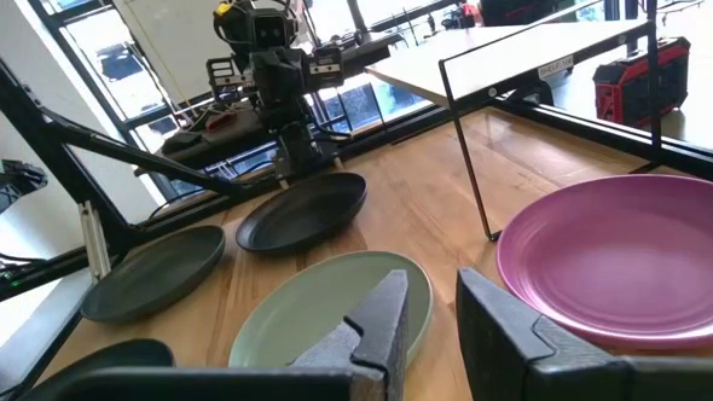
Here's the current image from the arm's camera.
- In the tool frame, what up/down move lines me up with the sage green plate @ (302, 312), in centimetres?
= down 16.9
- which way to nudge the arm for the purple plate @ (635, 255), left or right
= right
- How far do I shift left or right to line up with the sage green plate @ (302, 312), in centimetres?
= left 10.2
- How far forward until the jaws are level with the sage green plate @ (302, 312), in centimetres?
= 23.7
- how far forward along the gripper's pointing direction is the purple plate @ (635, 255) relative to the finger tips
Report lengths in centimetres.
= 19.1
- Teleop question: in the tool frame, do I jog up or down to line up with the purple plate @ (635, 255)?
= down
